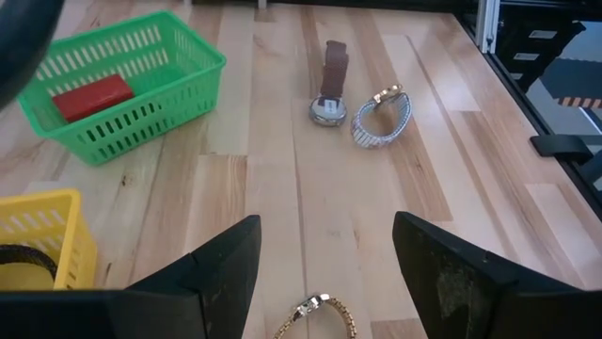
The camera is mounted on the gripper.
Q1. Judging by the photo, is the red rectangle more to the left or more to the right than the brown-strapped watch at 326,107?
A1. Left.

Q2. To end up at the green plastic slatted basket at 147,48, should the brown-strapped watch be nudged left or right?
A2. Left.

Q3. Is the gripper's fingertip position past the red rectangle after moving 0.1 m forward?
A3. No.

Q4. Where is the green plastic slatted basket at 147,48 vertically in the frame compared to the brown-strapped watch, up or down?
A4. Up.

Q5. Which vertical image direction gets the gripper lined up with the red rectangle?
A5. Up.

